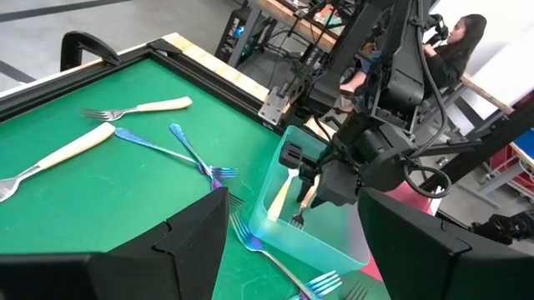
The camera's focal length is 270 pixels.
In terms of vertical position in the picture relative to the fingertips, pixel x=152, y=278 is further down.
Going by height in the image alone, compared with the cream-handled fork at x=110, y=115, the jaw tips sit lower.
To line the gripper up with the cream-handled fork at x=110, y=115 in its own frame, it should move 268 mm left and 36 mm down.
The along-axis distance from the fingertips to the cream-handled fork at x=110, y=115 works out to 329 mm.
